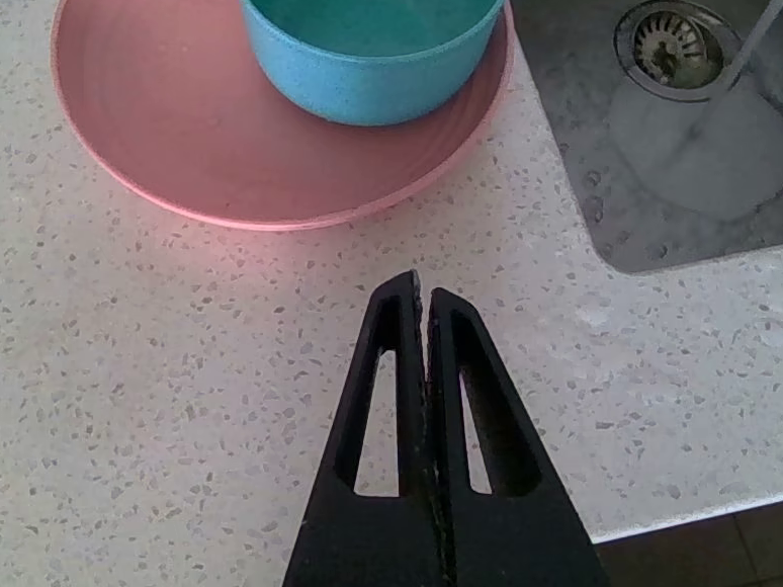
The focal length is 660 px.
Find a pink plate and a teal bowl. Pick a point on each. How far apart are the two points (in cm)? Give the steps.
Pink plate: at (183, 118), depth ≈ 29.4 cm
Teal bowl: at (372, 24), depth ≈ 30.7 cm
Gap in the image plane ≈ 9.8 cm
Depth gap = 30.7 − 29.4 = 1.3 cm
Total distance = √(gap in the image plane² + depth gap²) = √(9.8² + 1.3²) = 9.9 cm
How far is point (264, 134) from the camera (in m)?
0.29
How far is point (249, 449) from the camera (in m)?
0.26
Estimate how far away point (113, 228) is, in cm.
29.0
